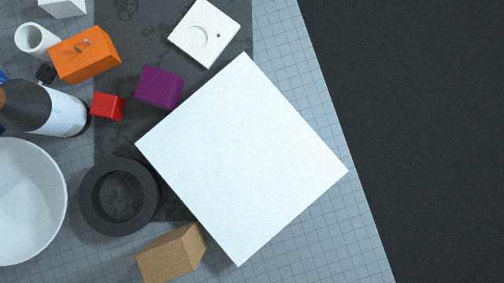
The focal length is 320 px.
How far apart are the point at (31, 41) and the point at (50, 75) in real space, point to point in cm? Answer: 5.5
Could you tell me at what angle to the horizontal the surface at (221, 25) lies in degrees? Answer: 0
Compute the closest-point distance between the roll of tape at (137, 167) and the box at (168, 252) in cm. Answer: 2.4
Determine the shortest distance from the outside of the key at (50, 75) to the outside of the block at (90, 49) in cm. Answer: 1.8
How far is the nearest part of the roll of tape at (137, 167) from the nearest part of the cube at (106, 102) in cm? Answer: 5.5
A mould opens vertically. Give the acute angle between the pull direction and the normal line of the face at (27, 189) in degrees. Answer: 0
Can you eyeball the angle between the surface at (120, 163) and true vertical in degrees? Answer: 90
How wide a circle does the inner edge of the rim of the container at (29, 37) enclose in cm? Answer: 3.5
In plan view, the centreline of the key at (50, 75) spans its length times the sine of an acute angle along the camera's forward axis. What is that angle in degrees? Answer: 58
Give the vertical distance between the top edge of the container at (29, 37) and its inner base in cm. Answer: 3.9
